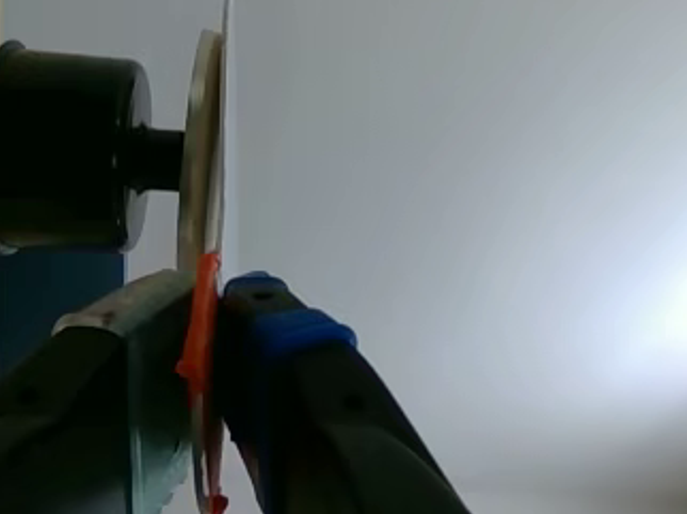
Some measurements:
> distance from camera to the black stopper at column 58, row 173 (feet)?
Approximately 0.5 feet.
> the camera and the spot at column 429, row 429 more than 20 feet apart?
No.
> So which is further, the spot at column 421, row 487 or the spot at column 585, row 7?
The spot at column 585, row 7.
> From this vantage point, how far off is the spot at column 574, row 374 (feet)?
Approximately 7.1 feet.
> What's the camera's distance to the spot at column 673, row 171 (feet)?
Approximately 4.8 feet.
